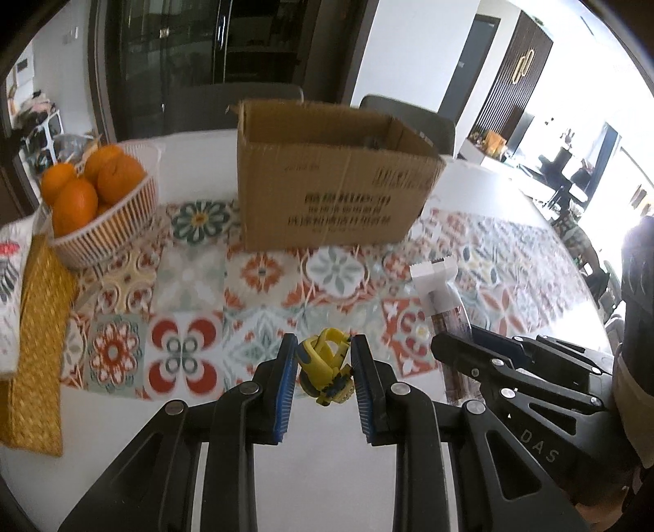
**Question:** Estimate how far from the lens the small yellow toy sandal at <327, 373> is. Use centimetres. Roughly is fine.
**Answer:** roughly 11 cm

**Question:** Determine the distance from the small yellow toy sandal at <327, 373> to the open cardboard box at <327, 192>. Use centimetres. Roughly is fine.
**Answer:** roughly 20 cm

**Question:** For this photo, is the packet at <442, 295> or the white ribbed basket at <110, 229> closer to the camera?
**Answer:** the packet

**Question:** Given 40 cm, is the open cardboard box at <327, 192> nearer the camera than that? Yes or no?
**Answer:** yes

